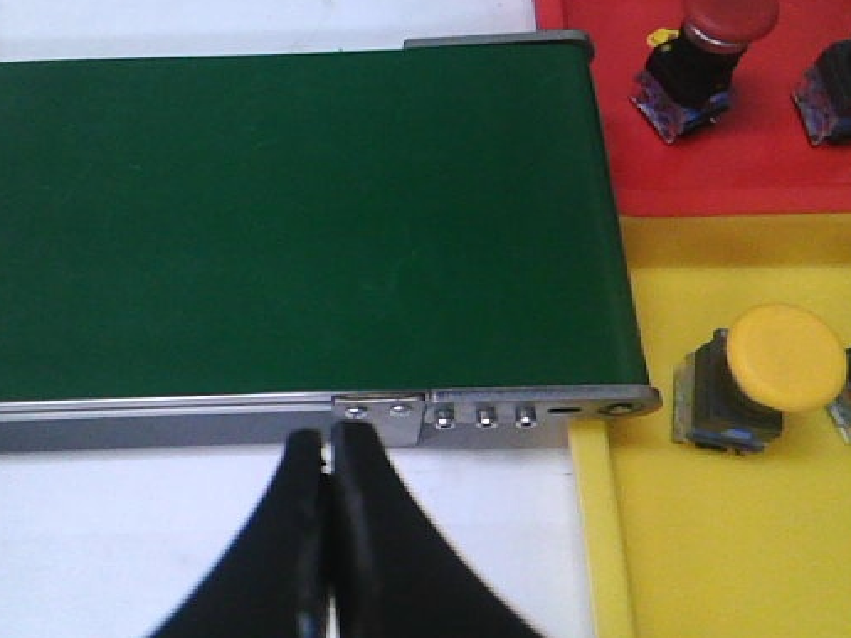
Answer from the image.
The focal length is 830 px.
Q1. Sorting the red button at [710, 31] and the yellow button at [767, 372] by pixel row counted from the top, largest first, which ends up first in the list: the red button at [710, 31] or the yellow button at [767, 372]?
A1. the yellow button

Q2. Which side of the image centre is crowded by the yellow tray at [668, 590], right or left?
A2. right

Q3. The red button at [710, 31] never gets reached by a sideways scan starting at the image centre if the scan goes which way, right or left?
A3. left

